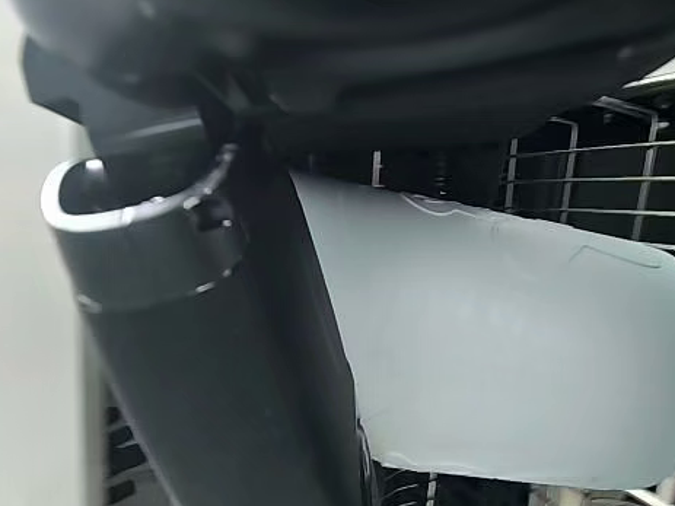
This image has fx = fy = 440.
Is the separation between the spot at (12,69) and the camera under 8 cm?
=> no
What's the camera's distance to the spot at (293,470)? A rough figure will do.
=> 7 cm
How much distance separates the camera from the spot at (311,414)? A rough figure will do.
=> 6 cm
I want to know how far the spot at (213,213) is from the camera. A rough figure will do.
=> 5 cm
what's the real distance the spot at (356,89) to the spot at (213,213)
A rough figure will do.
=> 2 cm
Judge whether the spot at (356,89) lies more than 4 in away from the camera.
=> no
